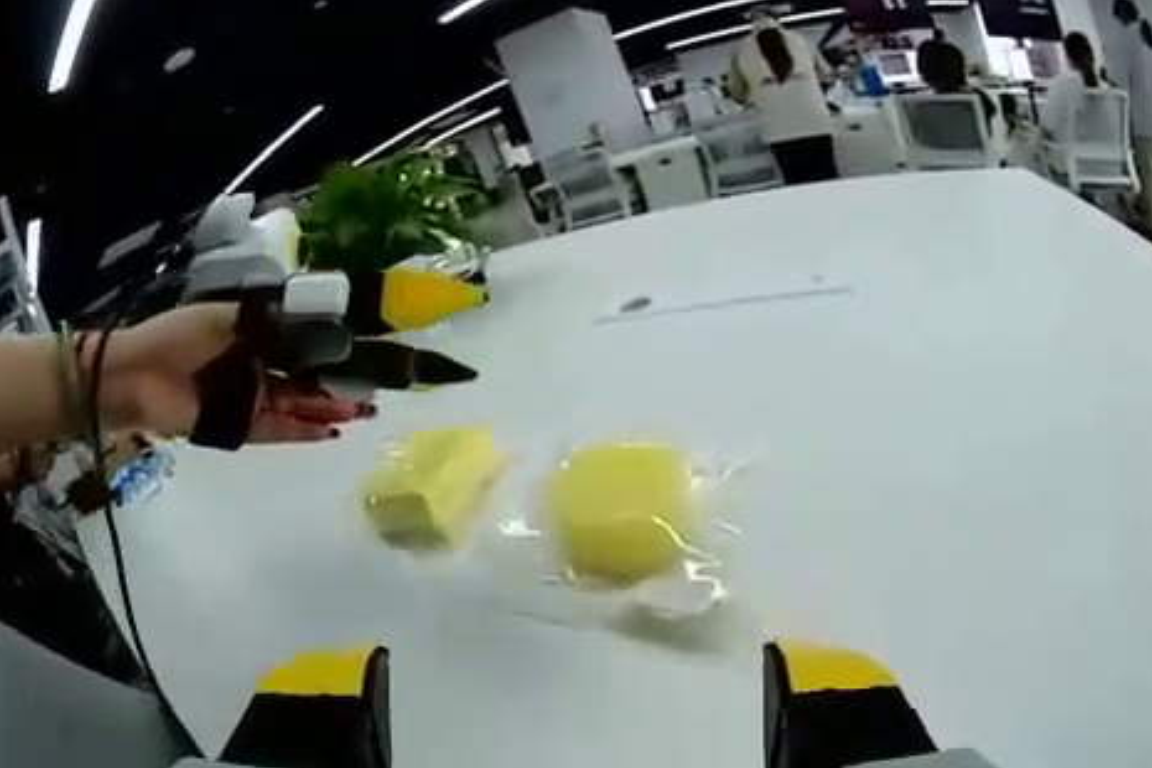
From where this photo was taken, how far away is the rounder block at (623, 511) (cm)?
Approximately 25.3 cm.

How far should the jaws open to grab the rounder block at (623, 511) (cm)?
7.8 cm or so.

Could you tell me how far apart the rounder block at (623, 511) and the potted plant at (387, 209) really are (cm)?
Around 69.4 cm, point to point.

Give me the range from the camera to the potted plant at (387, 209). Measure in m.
0.739 m from the camera.

